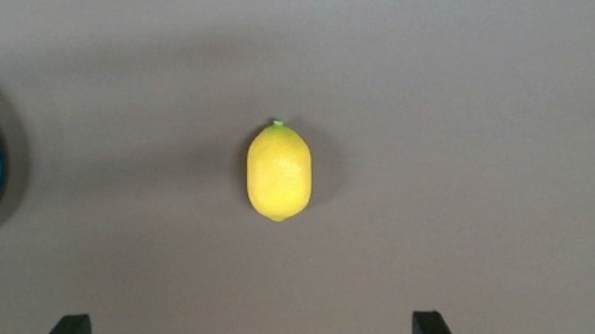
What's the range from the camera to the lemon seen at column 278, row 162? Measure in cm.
The lemon seen at column 278, row 162 sits about 47.6 cm away.
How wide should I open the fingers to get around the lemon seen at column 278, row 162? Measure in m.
Something like 0.057 m.
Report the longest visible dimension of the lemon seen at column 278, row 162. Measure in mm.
Maybe 91 mm.
